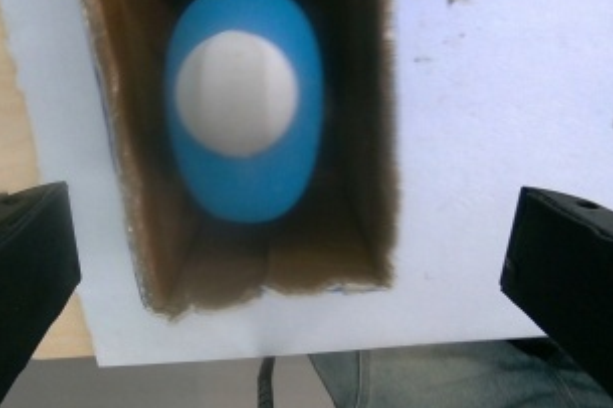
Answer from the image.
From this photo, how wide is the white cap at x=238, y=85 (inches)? The white cap at x=238, y=85 measures 1.3 in across.
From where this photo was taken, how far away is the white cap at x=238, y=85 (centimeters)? In camera coordinates, the white cap at x=238, y=85 has a depth of 11.3 cm.
